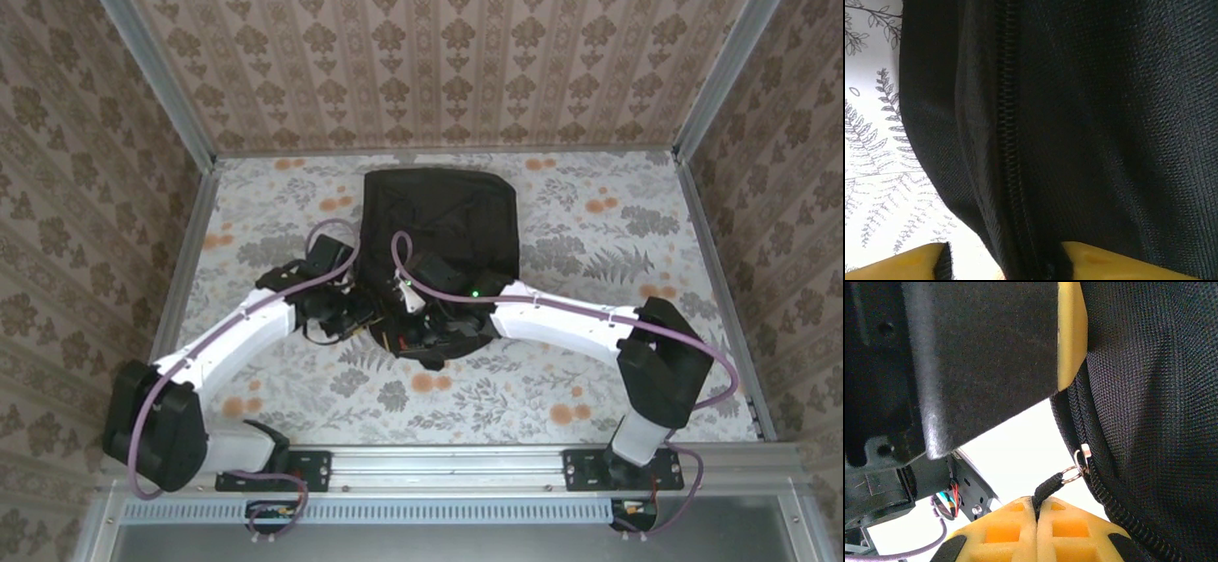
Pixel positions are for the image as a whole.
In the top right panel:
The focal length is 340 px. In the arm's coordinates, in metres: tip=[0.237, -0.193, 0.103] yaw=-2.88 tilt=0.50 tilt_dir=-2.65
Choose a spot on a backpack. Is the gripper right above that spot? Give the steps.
Backpack: pixel (1108, 82)
Spot straight below the gripper: (1004, 257)
Error right in the picture ~ 0.029 m
Error up in the picture ~ 0.047 m
Picture right, in the arm's axes = (cos(yaw), sin(yaw)) = (cos(-2.88), sin(-2.88)) = (-0.966, -0.259)
Picture up, in the arm's axes = (-sin(yaw), cos(yaw)) = (0.259, -0.966)
Move = error right * picture right + error up * picture up = 0.029 * (-0.966, -0.259) + 0.047 * (0.259, -0.966) = (-0.016, -0.053) m
Goal = tip + move = (0.237, -0.193) + (-0.016, -0.053) = (0.221, -0.246) m
Distance to move = sqrt((-0.016)**2 + (-0.053)**2) = 0.055 m
Lined up (within 0.02 m)? 0.055 >= 0.02, so no
